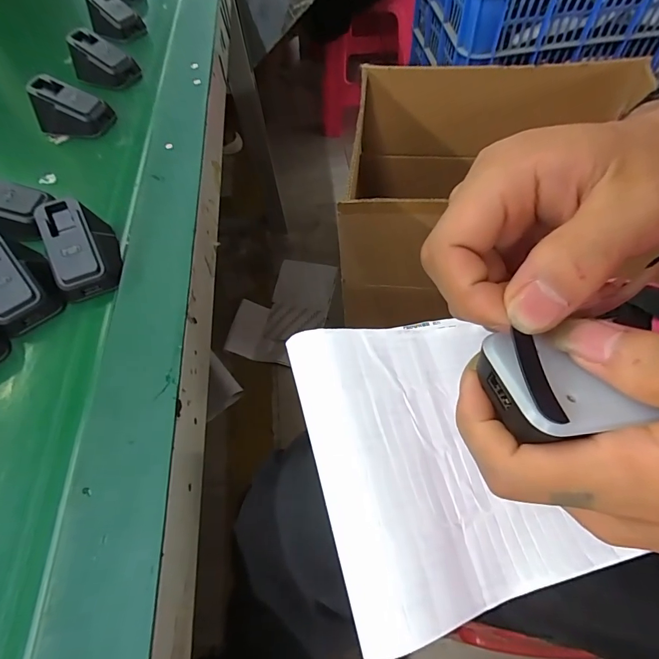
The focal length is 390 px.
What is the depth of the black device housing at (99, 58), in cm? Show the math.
Edge pixels: (66, 37), (140, 78)
Real span ≈ 9.5 cm
Span in the image = sqrt((140 - 66)^2 + (78 - 37)^2) = 85 px
Distance from the camera = focal length * real span / span in the image = 390 * 9.5 / 85 = 43.6 cm
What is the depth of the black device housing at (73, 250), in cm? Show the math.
Edge pixels: (66, 198), (97, 295)
Real span ≈ 7.4 cm
Span in the image = sqrt((97 - 66)^2 + (295 - 198)^2) = 102 px
Distance from the camera = focal length * real span / span in the image = 390 * 7.4 / 102 = 28.3 cm
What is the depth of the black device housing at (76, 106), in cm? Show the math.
Edge pixels: (26, 85), (113, 124)
Real span ≈ 9.5 cm
Span in the image = sqrt((113 - 26)^2 + (124 - 85)^2) = 95 px
Distance from the camera = focal length * real span / span in the image = 390 * 9.5 / 95 = 39.0 cm
